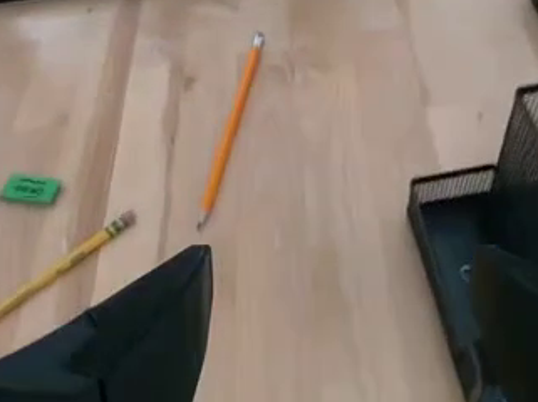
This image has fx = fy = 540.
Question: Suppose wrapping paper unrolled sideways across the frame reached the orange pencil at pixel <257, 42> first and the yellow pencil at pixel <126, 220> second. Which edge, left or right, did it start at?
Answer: right

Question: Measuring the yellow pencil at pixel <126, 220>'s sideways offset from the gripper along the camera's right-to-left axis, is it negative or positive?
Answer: positive

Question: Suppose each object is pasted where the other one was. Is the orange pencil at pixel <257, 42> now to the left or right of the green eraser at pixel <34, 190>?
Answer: left

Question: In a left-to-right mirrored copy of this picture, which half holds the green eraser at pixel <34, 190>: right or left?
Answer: right

